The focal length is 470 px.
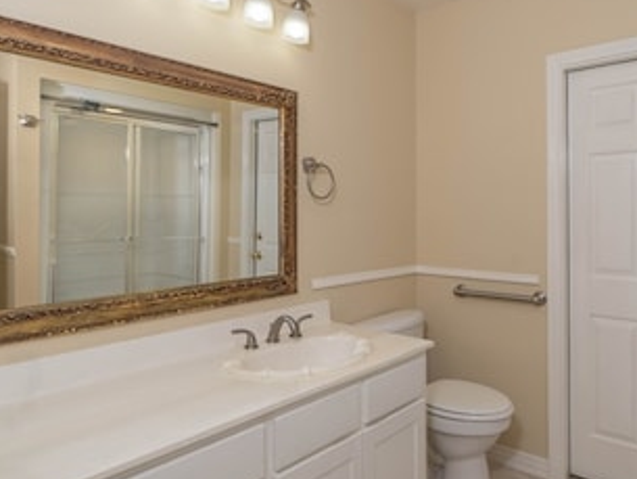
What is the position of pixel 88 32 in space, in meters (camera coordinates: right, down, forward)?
(-0.63, -0.61, 1.58)

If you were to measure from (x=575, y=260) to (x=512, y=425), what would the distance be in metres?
0.90

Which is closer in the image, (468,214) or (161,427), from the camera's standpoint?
(161,427)

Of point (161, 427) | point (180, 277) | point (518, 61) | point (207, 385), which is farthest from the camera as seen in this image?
point (518, 61)

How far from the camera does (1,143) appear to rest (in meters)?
1.46

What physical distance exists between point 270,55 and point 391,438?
1530 mm

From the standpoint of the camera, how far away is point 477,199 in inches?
90.7

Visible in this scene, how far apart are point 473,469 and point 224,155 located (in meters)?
1.66

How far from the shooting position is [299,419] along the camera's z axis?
131 cm

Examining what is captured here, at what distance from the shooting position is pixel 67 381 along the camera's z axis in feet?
4.94

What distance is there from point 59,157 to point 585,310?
6.83 ft

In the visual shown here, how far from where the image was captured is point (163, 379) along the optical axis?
4.97ft

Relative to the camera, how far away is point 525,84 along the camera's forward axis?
2101 millimetres

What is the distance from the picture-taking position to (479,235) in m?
2.30

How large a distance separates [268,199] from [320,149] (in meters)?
0.36

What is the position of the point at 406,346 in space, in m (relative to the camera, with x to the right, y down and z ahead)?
(0.34, 0.39, 1.66)

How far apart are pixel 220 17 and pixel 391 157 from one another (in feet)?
3.36

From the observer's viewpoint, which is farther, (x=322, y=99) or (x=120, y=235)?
(x=322, y=99)

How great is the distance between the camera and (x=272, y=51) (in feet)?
6.50

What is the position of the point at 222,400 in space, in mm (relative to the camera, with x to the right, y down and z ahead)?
(-220, 418, 1297)

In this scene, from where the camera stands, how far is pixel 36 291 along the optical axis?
1.50 m

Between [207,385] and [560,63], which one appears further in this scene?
[560,63]

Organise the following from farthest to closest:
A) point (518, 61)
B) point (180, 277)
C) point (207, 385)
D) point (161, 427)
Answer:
point (518, 61), point (180, 277), point (207, 385), point (161, 427)
